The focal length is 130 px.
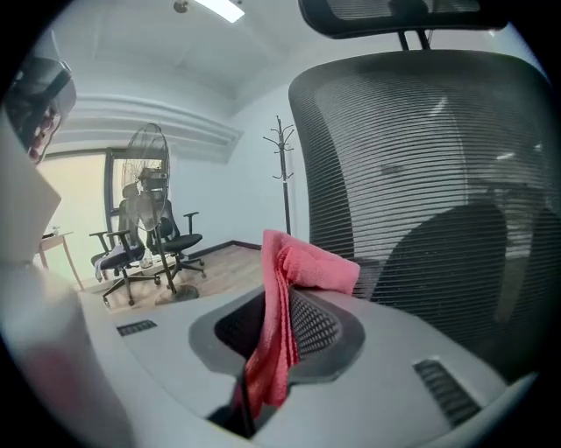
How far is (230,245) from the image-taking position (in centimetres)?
245.9

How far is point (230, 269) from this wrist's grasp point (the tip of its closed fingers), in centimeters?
164.3

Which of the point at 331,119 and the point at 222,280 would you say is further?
the point at 222,280

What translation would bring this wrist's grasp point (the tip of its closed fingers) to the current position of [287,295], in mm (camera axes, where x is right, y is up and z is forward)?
(11, -6, -11)

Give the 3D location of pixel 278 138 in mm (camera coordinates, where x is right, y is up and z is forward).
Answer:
(-52, 1125, 1639)

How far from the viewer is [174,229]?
1.51 meters

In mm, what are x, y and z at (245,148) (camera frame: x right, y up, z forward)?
(-611, 1225, 2028)

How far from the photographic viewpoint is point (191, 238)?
1387 mm

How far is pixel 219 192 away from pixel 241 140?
104.2cm

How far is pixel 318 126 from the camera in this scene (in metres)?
0.16

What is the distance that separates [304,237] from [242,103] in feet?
8.76

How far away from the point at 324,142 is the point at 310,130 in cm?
2.9

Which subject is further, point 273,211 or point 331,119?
point 273,211

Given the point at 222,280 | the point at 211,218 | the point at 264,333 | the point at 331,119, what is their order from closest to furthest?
the point at 264,333 < the point at 331,119 < the point at 222,280 < the point at 211,218

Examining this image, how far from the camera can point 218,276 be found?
1339 mm

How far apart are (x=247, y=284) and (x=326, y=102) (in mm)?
1368

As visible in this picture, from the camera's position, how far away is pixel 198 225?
2.03 metres

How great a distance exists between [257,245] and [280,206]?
78.5cm

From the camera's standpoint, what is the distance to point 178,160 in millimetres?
1693

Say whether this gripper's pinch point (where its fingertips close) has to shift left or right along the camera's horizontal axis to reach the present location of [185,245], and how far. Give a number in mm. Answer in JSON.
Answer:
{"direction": "left", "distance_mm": 1024}

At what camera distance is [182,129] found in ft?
4.91

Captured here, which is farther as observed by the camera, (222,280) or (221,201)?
(221,201)

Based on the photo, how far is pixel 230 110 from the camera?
6.984 ft

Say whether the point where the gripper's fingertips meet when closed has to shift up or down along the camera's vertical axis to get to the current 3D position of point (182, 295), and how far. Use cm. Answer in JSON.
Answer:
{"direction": "down", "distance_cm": 61.9}

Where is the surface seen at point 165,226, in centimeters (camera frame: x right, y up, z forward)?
(-149.9, -7.1, 137.0)

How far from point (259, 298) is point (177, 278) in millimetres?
1788

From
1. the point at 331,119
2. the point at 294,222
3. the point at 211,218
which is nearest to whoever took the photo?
the point at 331,119
